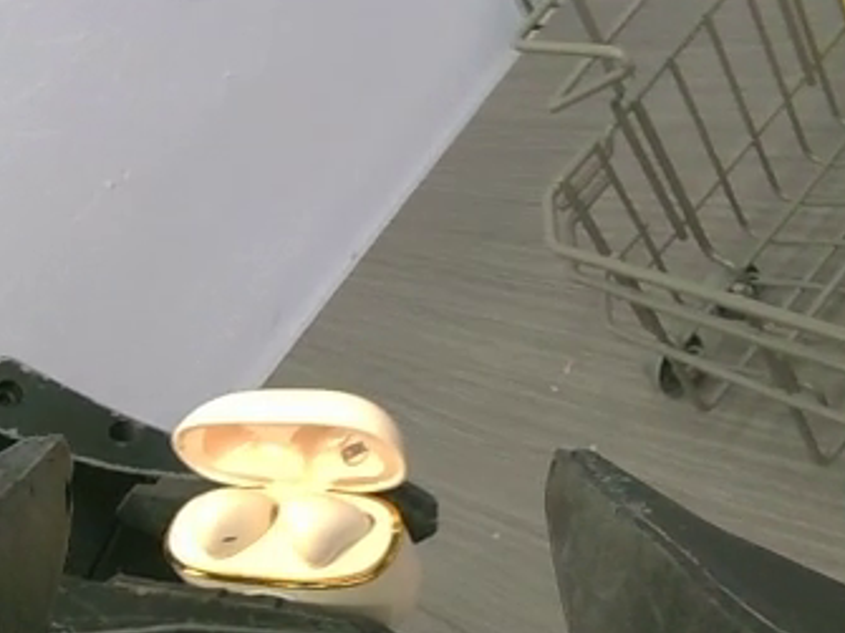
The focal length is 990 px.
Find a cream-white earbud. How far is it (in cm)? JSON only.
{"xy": [321, 525], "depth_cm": 19.8}
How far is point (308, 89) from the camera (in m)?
0.815
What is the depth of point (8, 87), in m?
0.668
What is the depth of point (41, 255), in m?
0.708
